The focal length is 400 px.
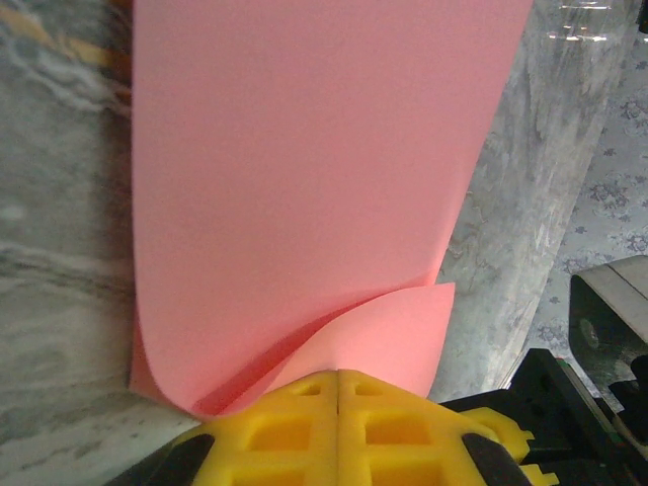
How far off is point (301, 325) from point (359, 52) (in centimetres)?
5.2

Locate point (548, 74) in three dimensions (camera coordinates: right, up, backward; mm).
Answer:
(100, 77, -180)

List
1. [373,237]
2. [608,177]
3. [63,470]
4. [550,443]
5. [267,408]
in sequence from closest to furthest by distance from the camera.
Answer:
[63,470], [267,408], [373,237], [550,443], [608,177]

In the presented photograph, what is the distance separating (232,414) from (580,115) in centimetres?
34.1

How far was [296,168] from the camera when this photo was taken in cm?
6.5

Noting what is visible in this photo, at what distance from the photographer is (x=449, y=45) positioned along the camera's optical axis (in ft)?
0.31

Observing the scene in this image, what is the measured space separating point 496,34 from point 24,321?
0.13 meters

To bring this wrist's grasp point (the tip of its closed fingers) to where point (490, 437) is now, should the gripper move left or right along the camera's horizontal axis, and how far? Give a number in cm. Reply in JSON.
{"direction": "right", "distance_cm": 2.4}

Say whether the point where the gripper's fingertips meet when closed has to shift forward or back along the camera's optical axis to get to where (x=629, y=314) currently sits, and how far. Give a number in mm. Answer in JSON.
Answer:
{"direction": "forward", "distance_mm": 18}

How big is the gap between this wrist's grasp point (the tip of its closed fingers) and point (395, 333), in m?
0.03

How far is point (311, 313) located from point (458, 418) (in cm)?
3.3

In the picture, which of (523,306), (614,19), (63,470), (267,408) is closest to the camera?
(63,470)

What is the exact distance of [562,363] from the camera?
0.17m

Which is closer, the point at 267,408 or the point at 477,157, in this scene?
the point at 267,408

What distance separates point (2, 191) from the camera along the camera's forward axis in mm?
35

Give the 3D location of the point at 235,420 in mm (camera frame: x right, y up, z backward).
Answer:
(-16, -30, -68)

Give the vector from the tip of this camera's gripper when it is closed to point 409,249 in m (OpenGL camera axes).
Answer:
(0.022, 0.033, -0.020)

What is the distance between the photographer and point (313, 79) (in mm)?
62

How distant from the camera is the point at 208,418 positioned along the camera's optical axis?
0.212 ft

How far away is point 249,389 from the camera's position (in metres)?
0.07

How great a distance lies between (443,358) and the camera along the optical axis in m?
0.20

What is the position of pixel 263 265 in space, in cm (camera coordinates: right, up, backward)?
(-1.1, -0.4, -6.6)

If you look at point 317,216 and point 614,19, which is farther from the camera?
point 614,19

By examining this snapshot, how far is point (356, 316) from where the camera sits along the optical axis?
9.7 cm

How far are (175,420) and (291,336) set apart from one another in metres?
0.03

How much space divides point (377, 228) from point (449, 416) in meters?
0.04
